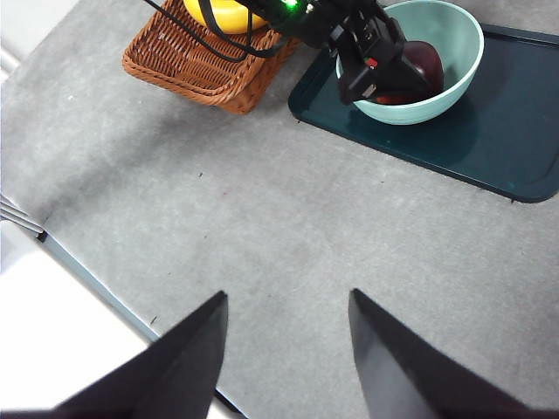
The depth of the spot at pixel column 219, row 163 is 43.0 cm.
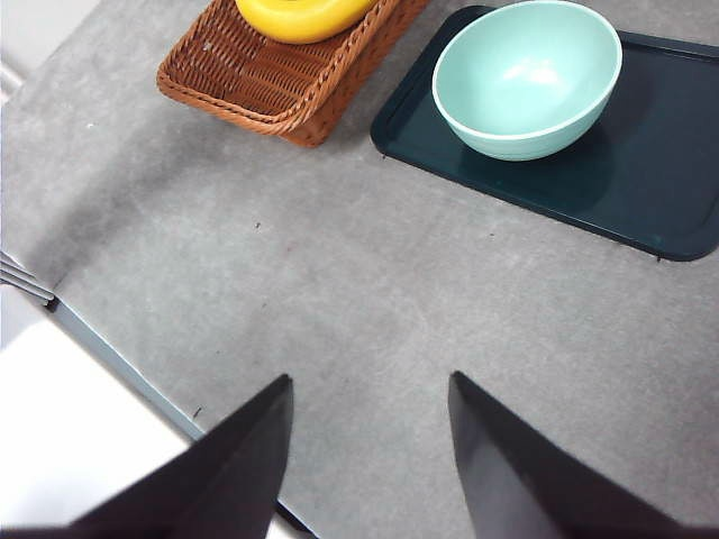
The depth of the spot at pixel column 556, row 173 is 35.8 cm.
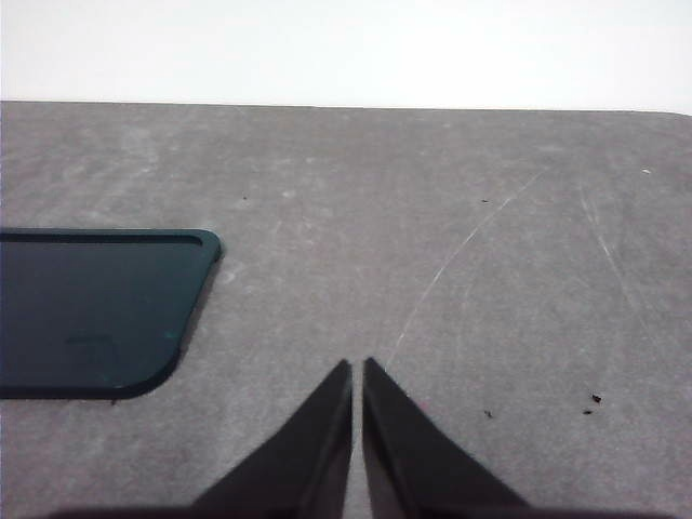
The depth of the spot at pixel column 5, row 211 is 41.8 cm.
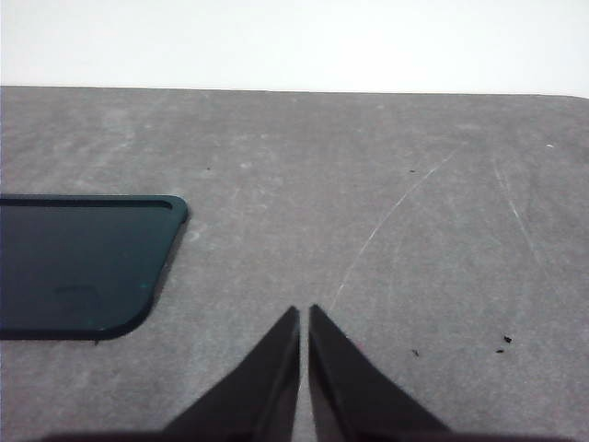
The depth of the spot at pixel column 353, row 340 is 26.1 cm.
